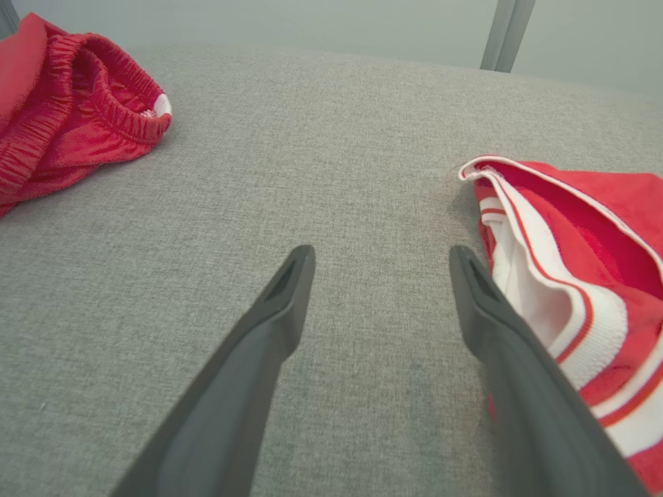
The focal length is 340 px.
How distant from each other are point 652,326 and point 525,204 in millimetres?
70

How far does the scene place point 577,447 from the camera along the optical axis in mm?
49

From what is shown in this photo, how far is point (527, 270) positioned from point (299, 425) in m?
0.109

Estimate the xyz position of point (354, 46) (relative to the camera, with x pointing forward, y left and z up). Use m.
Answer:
(0.657, -0.046, 0.405)

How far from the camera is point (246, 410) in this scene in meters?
0.066

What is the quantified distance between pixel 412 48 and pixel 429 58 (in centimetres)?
3.8

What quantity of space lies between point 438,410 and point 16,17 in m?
1.069

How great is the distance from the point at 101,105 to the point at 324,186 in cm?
14.4

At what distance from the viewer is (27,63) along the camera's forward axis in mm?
186

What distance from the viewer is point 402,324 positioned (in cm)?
15.1

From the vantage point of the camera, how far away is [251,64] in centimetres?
34.0

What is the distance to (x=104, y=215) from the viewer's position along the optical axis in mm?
194

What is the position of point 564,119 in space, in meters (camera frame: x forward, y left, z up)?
(0.267, -0.203, 0.114)

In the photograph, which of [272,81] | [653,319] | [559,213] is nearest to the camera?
[653,319]

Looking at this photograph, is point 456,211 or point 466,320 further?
point 456,211

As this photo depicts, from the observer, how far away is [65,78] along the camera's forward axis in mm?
206

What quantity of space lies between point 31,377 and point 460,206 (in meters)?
0.217

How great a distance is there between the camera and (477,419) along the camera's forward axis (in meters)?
0.128

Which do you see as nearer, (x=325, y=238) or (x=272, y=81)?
(x=325, y=238)

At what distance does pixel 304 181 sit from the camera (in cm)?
20.9

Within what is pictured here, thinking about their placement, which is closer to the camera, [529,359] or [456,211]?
[529,359]

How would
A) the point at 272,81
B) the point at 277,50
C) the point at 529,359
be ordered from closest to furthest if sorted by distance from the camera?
the point at 529,359 < the point at 272,81 < the point at 277,50

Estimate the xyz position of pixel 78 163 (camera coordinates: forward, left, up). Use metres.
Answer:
(0.203, 0.144, 0.048)
